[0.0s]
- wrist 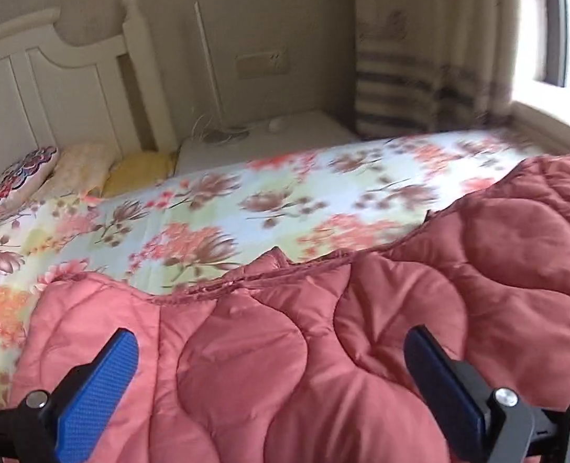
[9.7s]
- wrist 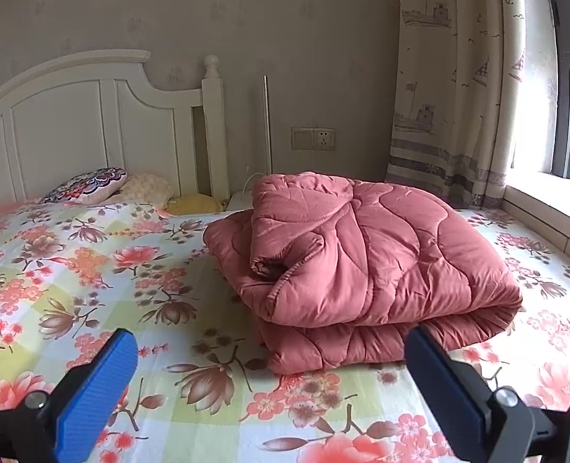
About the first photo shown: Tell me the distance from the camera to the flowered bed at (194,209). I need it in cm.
39.1

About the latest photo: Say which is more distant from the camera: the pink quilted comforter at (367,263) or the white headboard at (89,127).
white headboard

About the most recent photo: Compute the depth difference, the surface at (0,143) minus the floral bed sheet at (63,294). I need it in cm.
75.7

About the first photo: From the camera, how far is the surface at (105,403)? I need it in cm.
7.7

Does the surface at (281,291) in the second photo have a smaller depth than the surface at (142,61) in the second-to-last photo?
Yes.

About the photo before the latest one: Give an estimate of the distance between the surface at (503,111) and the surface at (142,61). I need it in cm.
100.4

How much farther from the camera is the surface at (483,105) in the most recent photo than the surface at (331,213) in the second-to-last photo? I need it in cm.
31.7

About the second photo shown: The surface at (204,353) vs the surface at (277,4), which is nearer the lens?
surface at (204,353)

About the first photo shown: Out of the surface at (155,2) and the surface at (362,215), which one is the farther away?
surface at (155,2)

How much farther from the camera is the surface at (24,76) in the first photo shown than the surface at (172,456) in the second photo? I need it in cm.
57.1

